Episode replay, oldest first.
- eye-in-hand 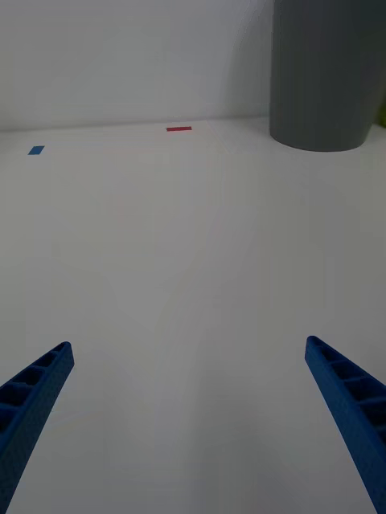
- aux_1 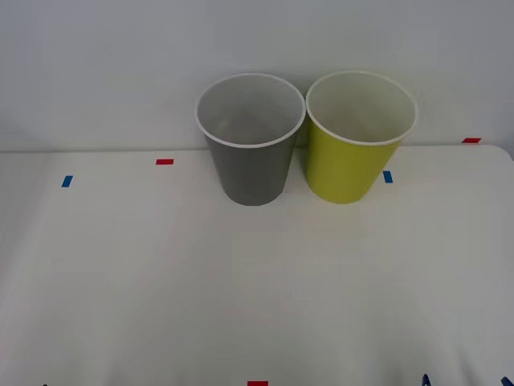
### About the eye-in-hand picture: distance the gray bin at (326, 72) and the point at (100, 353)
around 44.0 cm

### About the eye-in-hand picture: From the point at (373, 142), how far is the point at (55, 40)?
around 54.9 cm

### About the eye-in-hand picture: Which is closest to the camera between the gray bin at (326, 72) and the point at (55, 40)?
the gray bin at (326, 72)

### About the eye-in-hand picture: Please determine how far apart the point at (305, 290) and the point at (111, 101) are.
around 50.8 cm

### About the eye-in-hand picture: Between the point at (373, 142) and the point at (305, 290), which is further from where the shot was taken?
the point at (373, 142)

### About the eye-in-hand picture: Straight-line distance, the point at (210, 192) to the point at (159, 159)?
around 12.9 cm

